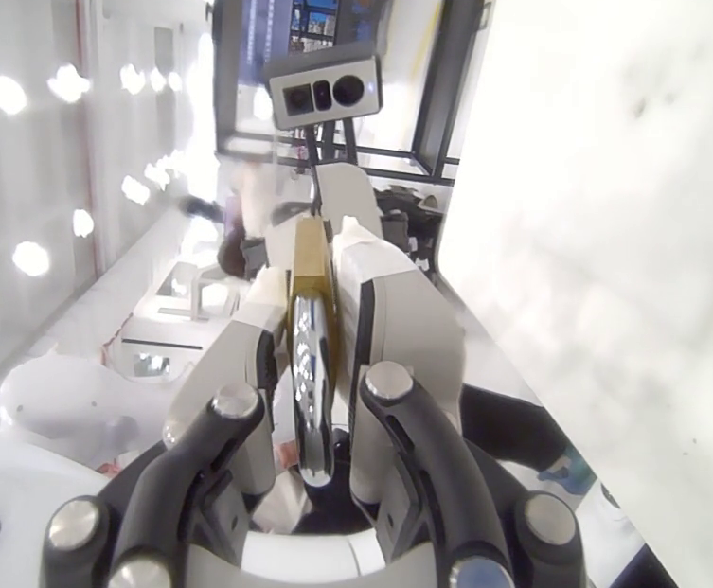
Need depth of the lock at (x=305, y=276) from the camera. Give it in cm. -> 10.7cm.
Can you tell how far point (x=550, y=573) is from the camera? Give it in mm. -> 68mm.
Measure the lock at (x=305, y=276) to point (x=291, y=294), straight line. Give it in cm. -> 0.6cm.
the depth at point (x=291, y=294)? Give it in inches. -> 4.2in.
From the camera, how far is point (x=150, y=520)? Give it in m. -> 0.065m.
